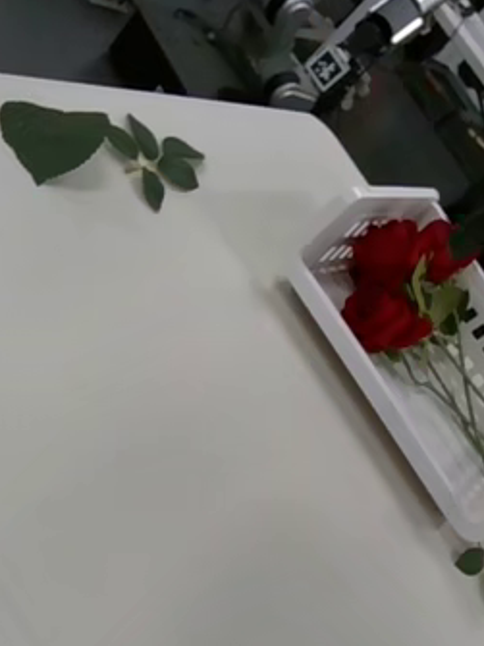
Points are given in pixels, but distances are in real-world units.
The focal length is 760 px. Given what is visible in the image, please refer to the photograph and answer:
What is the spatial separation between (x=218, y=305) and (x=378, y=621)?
30.9 cm

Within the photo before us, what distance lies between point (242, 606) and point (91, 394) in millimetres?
179

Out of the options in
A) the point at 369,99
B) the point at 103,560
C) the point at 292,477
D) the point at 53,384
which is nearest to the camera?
the point at 103,560

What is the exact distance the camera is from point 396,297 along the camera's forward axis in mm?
802

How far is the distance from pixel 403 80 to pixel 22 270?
495.3 cm

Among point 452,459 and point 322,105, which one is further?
point 322,105

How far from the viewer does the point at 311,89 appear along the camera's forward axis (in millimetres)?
2512

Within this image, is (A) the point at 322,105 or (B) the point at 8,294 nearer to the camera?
(B) the point at 8,294

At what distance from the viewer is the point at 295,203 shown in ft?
3.098

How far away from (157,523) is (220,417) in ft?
0.427

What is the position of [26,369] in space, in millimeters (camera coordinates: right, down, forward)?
(-140, 31, 498)

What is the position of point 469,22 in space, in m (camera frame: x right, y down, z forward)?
(0.922, -1.206, 3.198)

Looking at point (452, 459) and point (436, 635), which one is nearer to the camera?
point (436, 635)

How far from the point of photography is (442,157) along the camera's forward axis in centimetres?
478.1

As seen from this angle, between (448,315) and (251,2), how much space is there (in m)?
1.577

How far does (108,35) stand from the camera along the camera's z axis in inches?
101.85

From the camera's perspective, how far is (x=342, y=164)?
1136 millimetres

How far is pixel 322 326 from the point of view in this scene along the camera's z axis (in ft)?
2.495

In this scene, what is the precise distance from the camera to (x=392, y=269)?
0.833m

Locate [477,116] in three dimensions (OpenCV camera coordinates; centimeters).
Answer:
(152.8, -132.5, 505.6)

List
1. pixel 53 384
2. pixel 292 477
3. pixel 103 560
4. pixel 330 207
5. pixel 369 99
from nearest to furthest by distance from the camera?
pixel 103 560 < pixel 53 384 < pixel 292 477 < pixel 330 207 < pixel 369 99

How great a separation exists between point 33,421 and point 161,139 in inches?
16.09

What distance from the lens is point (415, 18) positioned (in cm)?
213.7
